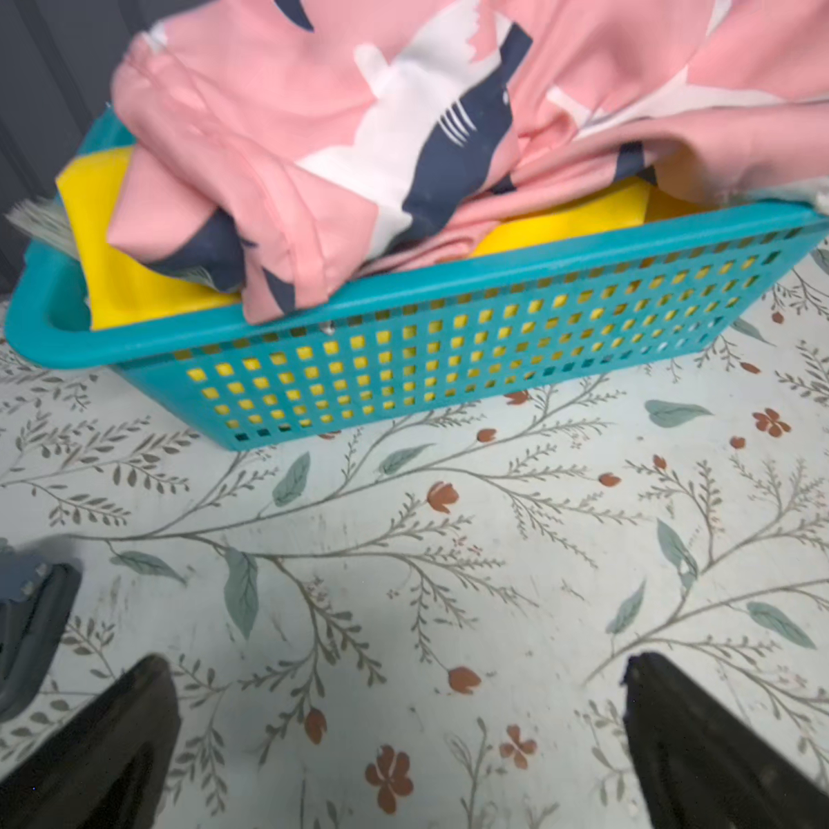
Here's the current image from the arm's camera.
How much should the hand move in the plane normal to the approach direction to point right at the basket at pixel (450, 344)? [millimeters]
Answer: Right 24mm, up 22mm
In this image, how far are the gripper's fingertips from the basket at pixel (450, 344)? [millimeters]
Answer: ~132mm
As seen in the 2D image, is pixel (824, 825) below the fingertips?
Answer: Yes
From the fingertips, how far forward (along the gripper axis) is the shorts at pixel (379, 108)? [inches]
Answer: ~4.3in
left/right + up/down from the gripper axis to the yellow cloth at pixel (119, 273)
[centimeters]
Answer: Left 10.0cm, up 5.4cm
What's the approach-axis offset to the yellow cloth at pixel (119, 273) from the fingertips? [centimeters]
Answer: ~10.9cm
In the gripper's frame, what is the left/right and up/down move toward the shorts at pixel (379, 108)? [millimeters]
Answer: Left 5mm, up 102mm
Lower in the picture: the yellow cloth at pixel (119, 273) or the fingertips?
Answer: The fingertips
